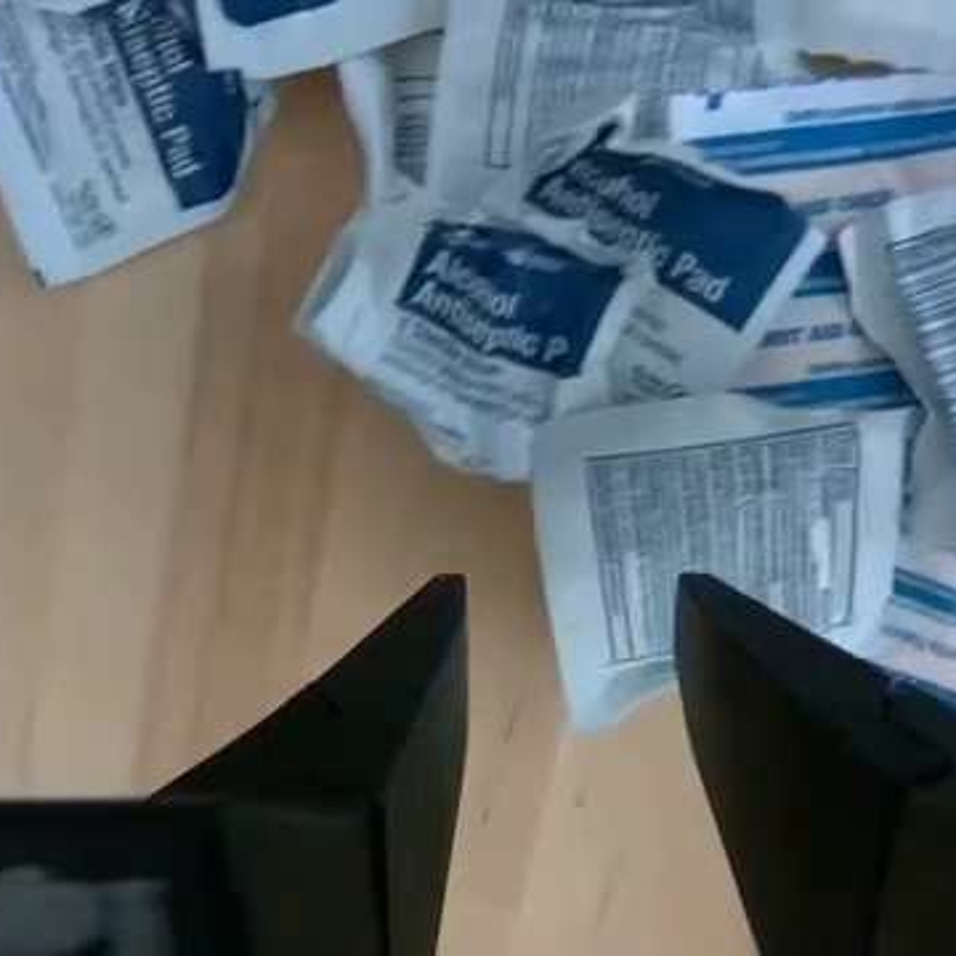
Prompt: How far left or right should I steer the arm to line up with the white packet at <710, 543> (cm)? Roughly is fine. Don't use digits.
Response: Right: two centimetres

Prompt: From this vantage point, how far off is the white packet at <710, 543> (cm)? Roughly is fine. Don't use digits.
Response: Twelve centimetres

